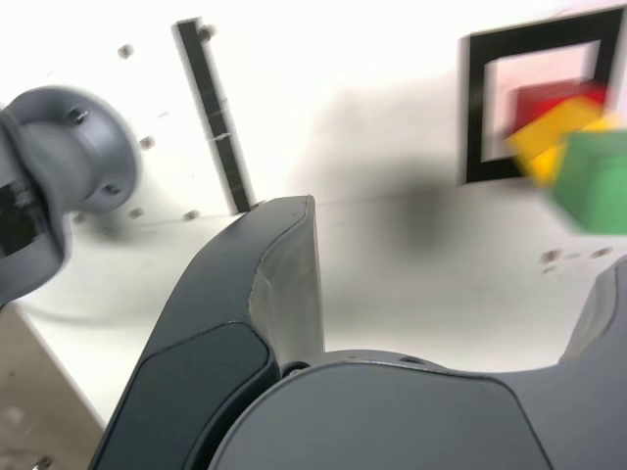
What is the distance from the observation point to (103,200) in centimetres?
31.9

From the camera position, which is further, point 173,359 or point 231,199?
point 231,199

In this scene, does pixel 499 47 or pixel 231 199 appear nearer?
pixel 499 47

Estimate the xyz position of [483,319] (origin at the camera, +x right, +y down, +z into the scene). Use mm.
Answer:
(168, 82, 370)

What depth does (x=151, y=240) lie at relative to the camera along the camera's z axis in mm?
356

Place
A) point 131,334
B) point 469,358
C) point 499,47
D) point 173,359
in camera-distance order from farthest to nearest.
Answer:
point 131,334 > point 469,358 > point 499,47 > point 173,359

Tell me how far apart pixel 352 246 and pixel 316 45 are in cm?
16.4

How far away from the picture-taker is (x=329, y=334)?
39.8 cm

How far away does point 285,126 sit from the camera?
0.29 m

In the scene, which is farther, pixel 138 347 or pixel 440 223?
pixel 138 347

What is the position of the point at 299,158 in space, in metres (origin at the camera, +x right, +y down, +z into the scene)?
(-0.009, -0.061, 0.301)

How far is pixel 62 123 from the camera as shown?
28.5 cm

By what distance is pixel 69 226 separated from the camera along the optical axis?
35.6 centimetres

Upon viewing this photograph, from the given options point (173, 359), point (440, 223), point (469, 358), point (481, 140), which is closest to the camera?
point (173, 359)

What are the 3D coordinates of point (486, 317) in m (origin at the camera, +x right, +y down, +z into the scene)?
(0.170, 0.080, 0.368)

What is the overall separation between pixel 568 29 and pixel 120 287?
0.43 metres

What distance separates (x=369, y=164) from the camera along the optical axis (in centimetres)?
29.8

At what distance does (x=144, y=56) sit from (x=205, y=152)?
7.9 cm

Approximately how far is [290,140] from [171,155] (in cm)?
9.9

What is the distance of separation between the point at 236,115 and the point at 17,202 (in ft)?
0.50

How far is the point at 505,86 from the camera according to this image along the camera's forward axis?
0.26m

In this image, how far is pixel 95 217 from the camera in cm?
34.8

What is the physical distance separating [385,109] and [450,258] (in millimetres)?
145
